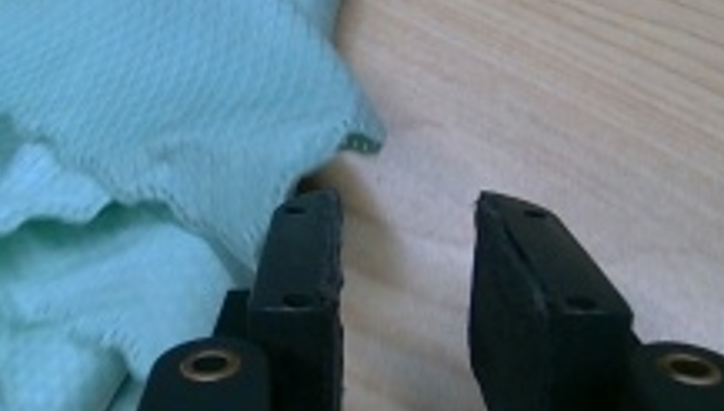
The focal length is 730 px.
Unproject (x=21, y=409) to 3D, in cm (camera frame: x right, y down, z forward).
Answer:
(-5.5, 3.3, 11.5)

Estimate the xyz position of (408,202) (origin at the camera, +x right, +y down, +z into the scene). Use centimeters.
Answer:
(0.9, -0.1, 14.3)

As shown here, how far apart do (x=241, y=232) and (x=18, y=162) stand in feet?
0.180

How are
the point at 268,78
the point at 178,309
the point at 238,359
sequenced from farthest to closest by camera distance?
the point at 268,78, the point at 178,309, the point at 238,359

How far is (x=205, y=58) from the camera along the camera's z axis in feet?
0.476

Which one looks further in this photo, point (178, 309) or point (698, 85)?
point (698, 85)

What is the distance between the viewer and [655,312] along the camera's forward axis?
0.414 ft

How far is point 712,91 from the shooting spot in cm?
14.6

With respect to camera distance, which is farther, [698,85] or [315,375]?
[698,85]

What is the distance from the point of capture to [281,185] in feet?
0.377

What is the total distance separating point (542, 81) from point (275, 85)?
56mm

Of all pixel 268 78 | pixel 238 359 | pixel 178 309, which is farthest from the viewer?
pixel 268 78

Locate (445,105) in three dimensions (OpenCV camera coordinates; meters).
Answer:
(0.017, -0.021, 0.153)

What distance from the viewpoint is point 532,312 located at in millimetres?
80

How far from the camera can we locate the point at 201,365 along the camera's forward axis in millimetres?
70

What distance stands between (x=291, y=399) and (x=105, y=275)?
0.185ft

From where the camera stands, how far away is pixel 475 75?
15.5cm

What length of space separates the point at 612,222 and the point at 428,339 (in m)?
0.041

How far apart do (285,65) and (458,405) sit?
6.8 centimetres

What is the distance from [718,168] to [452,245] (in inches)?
2.06

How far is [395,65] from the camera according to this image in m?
0.159

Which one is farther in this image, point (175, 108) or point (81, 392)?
point (175, 108)

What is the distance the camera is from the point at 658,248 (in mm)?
132
